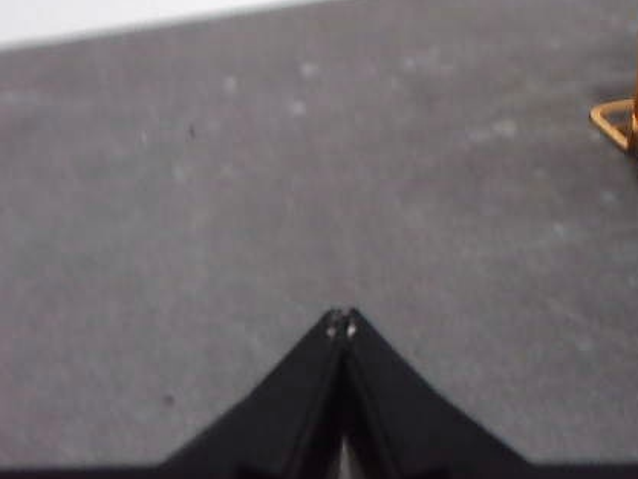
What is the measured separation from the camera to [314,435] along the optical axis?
0.10 m

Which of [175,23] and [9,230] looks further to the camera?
[175,23]

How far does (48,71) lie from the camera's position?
61.2 cm

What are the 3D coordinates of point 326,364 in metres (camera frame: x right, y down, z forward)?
(0.001, 0.019, 0.108)

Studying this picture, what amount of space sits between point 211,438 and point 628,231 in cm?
29.2

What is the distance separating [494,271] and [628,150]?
13.2 cm

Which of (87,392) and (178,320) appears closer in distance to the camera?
(87,392)

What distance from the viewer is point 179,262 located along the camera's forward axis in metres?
0.36

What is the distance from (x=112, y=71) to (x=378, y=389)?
0.55 meters

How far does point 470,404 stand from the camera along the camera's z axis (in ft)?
0.86

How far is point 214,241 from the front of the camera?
14.48 inches

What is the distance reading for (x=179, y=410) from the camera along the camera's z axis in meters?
0.28

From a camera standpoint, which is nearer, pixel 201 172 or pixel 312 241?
pixel 312 241

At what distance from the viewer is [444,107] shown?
1.506 ft

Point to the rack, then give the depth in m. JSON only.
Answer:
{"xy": [637, 130], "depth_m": 0.376}

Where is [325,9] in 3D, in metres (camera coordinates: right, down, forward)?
(0.006, -0.222, 0.658)

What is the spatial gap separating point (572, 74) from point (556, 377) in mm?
284

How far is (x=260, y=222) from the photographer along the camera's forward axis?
0.38 m
